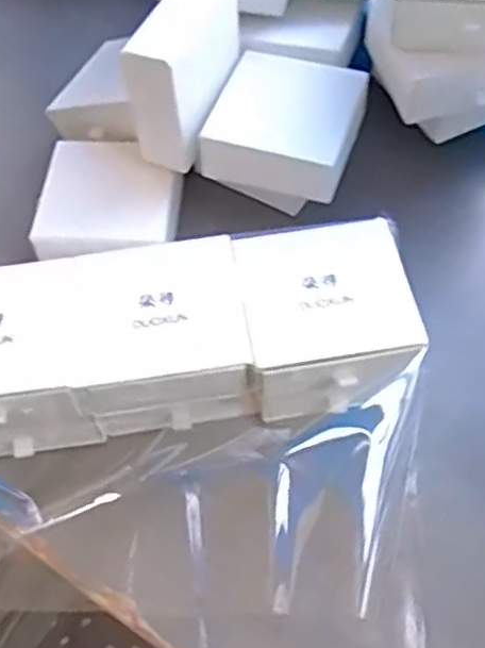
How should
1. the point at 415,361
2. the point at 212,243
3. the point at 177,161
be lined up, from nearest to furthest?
the point at 415,361 < the point at 212,243 < the point at 177,161

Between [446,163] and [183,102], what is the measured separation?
0.21m

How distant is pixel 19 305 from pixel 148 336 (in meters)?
0.08

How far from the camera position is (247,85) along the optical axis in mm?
524

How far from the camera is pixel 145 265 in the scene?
44.3cm

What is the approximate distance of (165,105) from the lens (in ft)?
1.57

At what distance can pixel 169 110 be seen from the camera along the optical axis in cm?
48.2

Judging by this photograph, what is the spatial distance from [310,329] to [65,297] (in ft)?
0.46

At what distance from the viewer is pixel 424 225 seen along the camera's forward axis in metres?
0.57

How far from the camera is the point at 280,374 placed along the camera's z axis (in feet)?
1.33

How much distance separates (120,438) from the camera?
18.00 inches

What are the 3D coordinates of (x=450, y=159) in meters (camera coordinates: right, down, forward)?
(0.153, -0.122, 0.564)

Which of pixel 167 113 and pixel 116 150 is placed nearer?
pixel 167 113

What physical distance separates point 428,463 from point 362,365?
0.08 metres

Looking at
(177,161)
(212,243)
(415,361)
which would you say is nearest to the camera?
(415,361)

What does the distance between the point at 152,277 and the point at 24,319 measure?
0.249 ft

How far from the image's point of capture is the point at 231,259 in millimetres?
440

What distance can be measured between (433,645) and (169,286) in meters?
0.24

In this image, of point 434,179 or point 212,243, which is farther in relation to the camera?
point 434,179

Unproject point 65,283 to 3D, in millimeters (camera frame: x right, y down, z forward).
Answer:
(-103, -23, 436)

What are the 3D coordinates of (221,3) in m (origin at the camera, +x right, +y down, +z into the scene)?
(-0.014, -0.209, 0.495)

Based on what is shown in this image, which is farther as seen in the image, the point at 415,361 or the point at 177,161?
the point at 177,161

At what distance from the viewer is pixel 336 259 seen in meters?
0.44
